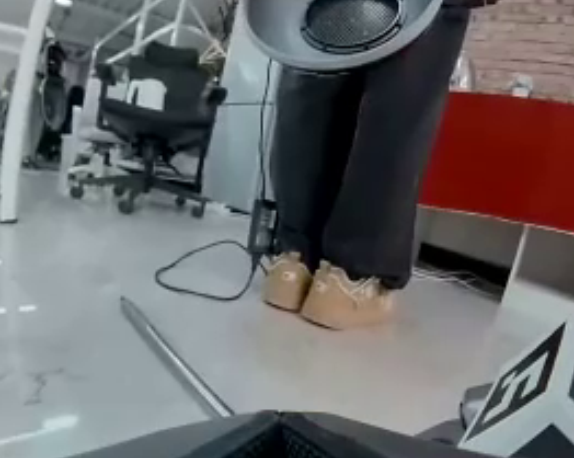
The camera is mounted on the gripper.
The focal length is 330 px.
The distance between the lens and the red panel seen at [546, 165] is 37.6 inches.
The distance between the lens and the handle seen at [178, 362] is 14.5 inches.
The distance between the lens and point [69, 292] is 19.8 inches.
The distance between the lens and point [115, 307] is 19.5 inches.
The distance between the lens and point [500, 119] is 41.5 inches.
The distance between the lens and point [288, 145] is 24.5 inches.
